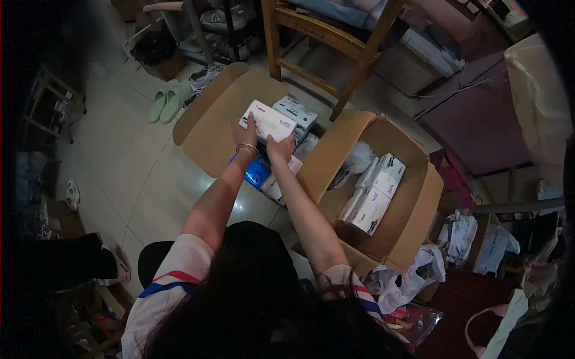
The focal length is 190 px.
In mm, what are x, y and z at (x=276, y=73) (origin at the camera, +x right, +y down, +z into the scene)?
(-89, -441, 665)

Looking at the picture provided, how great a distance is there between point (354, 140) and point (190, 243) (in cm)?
42.8

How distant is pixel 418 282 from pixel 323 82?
0.822m

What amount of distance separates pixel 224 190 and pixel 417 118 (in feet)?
3.008

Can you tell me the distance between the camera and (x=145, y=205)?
0.603 metres

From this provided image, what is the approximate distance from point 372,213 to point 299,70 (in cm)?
55.2

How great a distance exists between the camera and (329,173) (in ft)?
1.450

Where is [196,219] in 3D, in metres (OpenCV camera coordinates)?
(-0.155, 0.060, 0.247)

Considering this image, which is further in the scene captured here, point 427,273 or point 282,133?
point 427,273

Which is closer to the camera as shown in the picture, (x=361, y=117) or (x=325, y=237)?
(x=325, y=237)

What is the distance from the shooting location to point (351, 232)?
0.624 meters

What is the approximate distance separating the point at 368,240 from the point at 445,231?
0.457 m

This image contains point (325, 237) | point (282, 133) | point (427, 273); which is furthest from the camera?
point (427, 273)

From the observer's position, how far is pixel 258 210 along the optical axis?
663 mm

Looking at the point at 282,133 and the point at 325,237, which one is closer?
the point at 325,237

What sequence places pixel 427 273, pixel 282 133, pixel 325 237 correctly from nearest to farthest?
pixel 325 237 < pixel 282 133 < pixel 427 273

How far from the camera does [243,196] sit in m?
0.684

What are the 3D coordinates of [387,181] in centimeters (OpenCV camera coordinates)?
(30.6, 0.5, 57.3)

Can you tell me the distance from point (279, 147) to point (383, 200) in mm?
382

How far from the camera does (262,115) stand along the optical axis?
470mm

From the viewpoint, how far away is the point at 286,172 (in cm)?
38.9

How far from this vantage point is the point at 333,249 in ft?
0.973

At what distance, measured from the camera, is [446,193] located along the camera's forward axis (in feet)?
1.980
